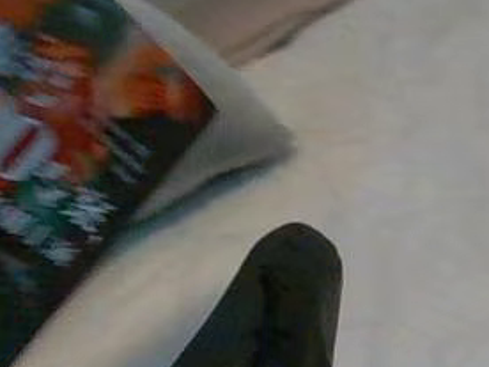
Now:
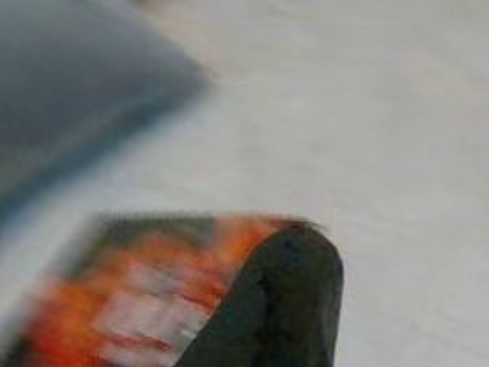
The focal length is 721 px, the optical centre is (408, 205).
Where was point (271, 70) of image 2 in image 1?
[355, 141]
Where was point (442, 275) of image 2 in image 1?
out of view
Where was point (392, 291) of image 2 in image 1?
out of view
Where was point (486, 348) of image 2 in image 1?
out of view
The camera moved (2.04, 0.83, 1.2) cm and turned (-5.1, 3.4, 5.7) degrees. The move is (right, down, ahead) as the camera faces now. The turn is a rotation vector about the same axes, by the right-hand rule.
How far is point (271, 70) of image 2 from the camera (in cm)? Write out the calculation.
Match in image 1: (355, 141)
Lens distortion: small
Corrected for the turn = (355, 141) rotated by (5.1, -3.4, -5.7) degrees = (301, 83)
Disparity in x = 301 − 271 = 30 px
Pixels from centre = 301 − 408 = -107 px
Depth = (focal length × move right − pixels from centre × move ahead) / disparity = (721 × 2.04 − (-107) × 1.2) / 30 = (1470.84 − (-128.4)) / 30 = 1599.24 / 30 = 53.3 cm
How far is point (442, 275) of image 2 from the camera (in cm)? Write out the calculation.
Match in image 1: out of view, so can't triangulate
Depth ≈ 34.4 cm
